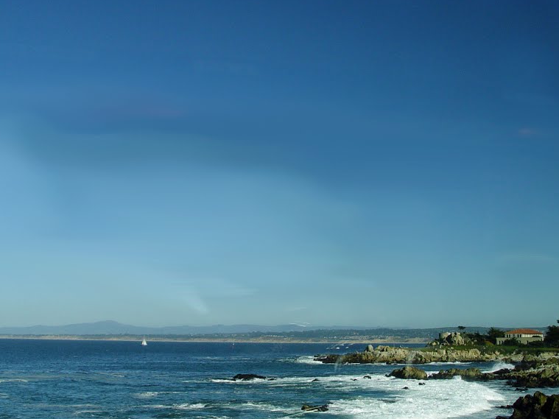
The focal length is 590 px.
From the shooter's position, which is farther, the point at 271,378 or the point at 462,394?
the point at 271,378

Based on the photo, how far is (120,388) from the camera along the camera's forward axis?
58.9 m

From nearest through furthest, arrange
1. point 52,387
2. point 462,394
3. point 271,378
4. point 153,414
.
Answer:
point 153,414 < point 462,394 < point 52,387 < point 271,378

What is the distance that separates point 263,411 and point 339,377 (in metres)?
34.9

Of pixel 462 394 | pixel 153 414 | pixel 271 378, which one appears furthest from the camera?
pixel 271 378

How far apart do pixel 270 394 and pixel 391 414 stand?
688 inches

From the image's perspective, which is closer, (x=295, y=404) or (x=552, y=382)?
(x=295, y=404)

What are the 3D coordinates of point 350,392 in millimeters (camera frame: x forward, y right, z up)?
(53473, 6431, -16649)

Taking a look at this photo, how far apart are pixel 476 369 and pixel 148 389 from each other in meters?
38.4

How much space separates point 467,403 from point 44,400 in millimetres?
33041

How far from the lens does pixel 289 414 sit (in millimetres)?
39086

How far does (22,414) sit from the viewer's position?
129 feet

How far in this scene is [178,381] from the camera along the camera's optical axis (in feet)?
228

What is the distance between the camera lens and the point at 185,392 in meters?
55.5

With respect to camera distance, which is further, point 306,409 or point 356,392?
point 356,392

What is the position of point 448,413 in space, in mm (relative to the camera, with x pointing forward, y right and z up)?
(38566, 11093, -13415)

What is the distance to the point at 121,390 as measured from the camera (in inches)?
2226

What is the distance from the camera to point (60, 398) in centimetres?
4910

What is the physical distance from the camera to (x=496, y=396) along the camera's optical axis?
156 feet

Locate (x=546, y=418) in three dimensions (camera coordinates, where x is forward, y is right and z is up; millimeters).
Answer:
(31851, 14538, -11408)

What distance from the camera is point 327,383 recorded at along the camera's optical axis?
6482 centimetres

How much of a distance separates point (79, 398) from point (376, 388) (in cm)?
2741

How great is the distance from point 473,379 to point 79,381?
44070 millimetres
